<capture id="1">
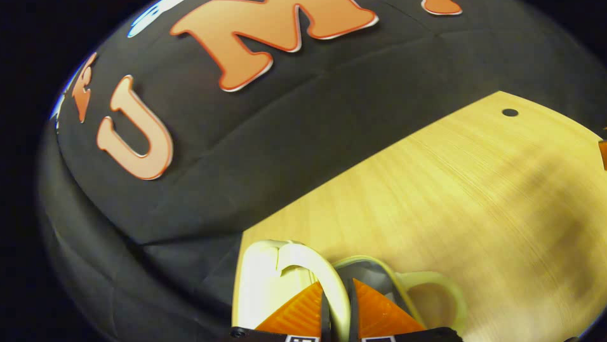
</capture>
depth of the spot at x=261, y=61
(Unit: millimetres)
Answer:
Looks like 365 mm.
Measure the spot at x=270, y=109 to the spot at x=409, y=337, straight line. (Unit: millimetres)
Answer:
Estimated: 483 mm.
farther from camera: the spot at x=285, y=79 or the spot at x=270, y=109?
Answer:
I think the spot at x=270, y=109.
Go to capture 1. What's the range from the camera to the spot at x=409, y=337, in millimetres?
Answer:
That's 45 mm.
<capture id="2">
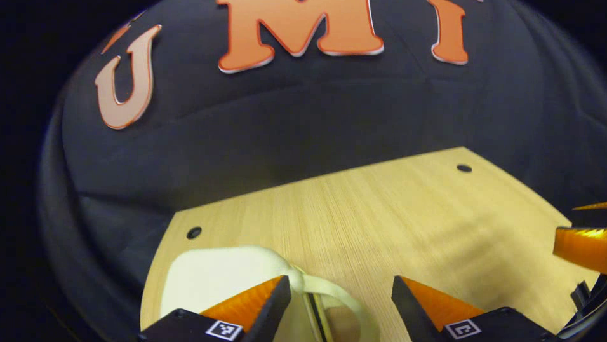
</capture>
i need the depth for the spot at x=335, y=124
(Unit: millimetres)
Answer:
Looks like 439 mm.
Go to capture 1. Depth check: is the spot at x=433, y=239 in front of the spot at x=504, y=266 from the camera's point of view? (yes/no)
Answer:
no
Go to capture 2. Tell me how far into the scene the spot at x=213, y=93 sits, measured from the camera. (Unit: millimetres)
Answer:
It's 439 mm away.
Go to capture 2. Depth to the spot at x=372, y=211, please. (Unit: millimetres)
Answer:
Around 408 mm.
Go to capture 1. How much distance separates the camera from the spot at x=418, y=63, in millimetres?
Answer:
Roughly 300 mm.
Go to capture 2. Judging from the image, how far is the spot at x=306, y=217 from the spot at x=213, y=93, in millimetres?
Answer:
Approximately 421 mm.
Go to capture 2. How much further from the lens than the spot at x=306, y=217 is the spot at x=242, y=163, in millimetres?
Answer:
Something like 86 mm.
